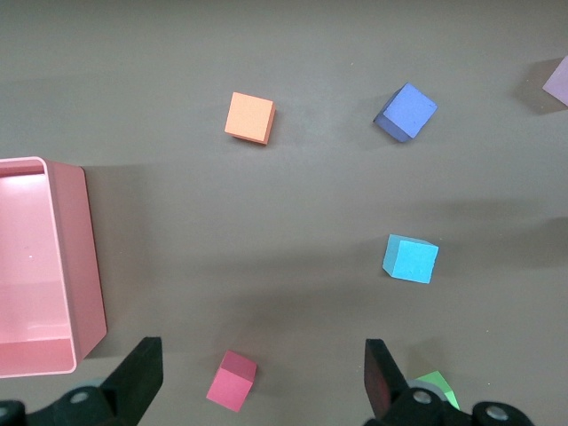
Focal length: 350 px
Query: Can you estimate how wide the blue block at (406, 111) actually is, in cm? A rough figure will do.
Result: ~6 centimetres
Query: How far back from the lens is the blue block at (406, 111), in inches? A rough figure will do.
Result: ~20 inches
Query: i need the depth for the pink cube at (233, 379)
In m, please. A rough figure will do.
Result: ~0.54 metres
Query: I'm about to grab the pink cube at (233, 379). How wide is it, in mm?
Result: ~59 millimetres
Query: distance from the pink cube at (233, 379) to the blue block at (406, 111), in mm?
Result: ~488 millimetres
